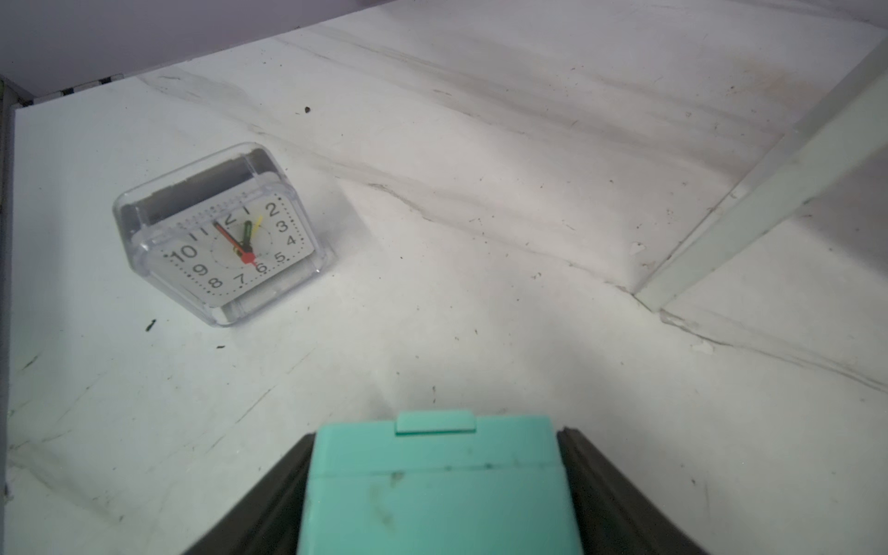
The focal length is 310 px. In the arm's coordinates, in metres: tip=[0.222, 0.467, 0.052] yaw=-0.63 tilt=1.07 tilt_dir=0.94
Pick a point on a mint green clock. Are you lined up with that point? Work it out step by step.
Mint green clock: at (435, 495)
Going straight down, the gripper lands at: (440, 448)
Offset right in the picture ≈ -0.002 m
Offset up in the picture ≈ -0.011 m
Picture right, in the arm's axes = (cos(yaw), sin(yaw)) = (cos(-0.63), sin(-0.63)) = (0.808, -0.589)
Picture up, in the arm's axes = (-sin(yaw), cos(yaw)) = (0.589, 0.808)
Move = offset right · picture right + offset up · picture up = -0.002 · (0.808, -0.589) + (-0.011) · (0.589, 0.808) = (-0.008, -0.008) m
Goal = tip + move = (0.222, 0.467) + (-0.008, -0.008) = (0.214, 0.459) m
Distance to move = √((-0.008)² + (-0.008)²) = 0.011 m
Lined up (within 0.02 m)? 0.011 < 0.02, so yes
